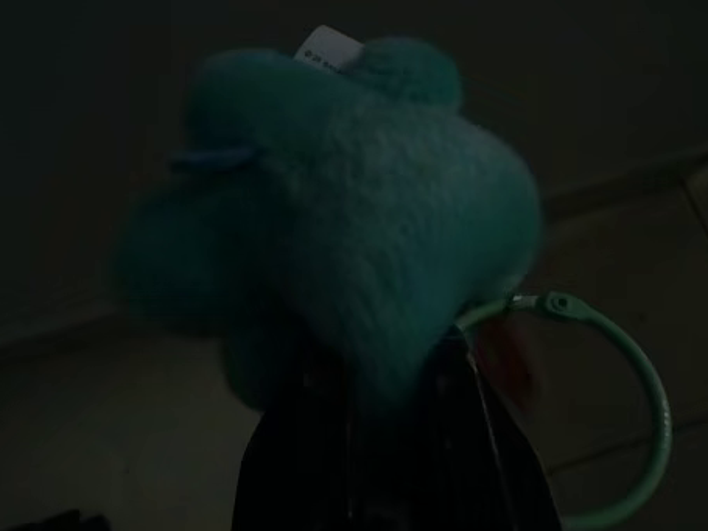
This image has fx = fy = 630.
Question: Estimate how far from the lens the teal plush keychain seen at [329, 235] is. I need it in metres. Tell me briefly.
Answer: The camera is separated from the teal plush keychain seen at [329, 235] by 0.083 m.

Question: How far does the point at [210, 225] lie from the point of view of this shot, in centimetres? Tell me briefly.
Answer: The point at [210, 225] lies at roughly 9.9 cm from the camera.

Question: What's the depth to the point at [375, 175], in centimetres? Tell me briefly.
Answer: The camera is separated from the point at [375, 175] by 8.7 cm.

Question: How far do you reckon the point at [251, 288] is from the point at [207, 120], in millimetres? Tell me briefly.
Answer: The point at [251, 288] and the point at [207, 120] sit about 31 mm from each other.

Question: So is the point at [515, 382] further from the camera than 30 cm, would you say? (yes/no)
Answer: yes

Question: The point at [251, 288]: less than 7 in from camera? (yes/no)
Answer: yes

